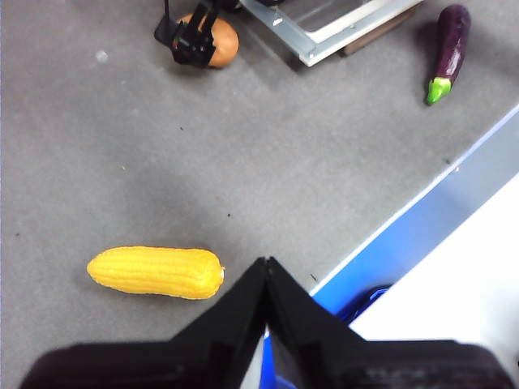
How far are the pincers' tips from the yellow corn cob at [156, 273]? 250 millimeters.
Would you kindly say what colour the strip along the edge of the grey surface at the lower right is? The strip is blue.
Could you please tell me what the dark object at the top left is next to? A round, orange-brown object
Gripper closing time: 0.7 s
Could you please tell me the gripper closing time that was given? 0.7 s
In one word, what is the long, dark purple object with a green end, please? Eggplant
